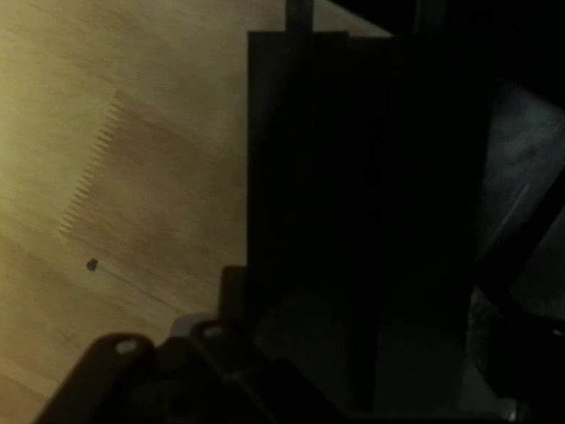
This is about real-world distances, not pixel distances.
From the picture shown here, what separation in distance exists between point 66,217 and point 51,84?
0.059 metres

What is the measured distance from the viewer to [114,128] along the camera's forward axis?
23.3 centimetres

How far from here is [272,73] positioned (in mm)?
139

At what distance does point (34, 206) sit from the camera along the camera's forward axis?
0.242 m

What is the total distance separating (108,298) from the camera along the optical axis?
0.816ft

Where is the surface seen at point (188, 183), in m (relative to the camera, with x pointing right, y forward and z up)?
(-0.042, 0.236, 0.013)

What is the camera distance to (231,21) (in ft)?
0.727

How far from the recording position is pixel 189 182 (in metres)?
0.235

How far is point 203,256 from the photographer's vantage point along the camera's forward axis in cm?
24.2

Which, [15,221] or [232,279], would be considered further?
[15,221]

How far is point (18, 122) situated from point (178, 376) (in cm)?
17.3

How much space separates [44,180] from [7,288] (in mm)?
57

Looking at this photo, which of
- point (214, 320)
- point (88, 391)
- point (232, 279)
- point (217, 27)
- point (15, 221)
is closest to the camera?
point (88, 391)

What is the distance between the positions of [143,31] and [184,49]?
19 mm

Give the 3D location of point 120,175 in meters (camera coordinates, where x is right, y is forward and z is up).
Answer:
(-0.072, 0.237, 0.016)

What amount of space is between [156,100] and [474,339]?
0.156 metres

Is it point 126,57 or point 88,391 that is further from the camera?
point 126,57

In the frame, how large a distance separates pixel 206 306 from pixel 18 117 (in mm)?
119

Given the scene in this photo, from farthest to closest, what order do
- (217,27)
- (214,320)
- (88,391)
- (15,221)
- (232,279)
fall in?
(15,221) → (217,27) → (232,279) → (214,320) → (88,391)

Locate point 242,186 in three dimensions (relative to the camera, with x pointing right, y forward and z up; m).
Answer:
(-0.018, 0.234, 0.011)

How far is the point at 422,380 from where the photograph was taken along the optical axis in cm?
15.9

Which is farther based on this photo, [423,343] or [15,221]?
[15,221]

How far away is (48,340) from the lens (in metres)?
0.255
